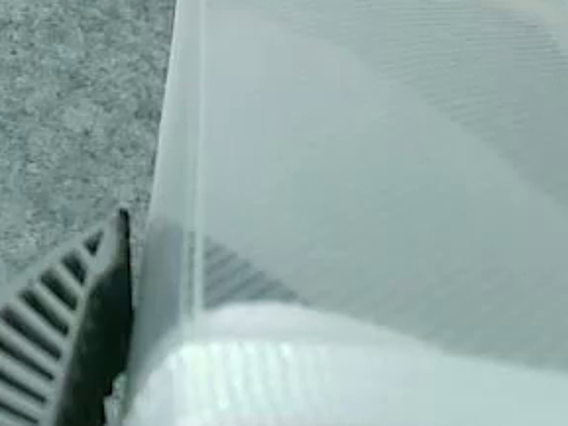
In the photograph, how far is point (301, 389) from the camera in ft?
0.311

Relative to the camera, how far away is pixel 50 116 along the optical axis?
242 mm

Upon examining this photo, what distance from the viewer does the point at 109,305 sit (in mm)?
117

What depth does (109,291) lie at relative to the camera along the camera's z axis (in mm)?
118

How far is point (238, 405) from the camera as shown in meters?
0.095

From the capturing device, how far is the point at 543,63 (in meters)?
0.265

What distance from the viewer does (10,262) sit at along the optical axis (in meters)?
0.229

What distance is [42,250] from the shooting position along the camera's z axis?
231 millimetres

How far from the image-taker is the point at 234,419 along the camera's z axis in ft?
0.309
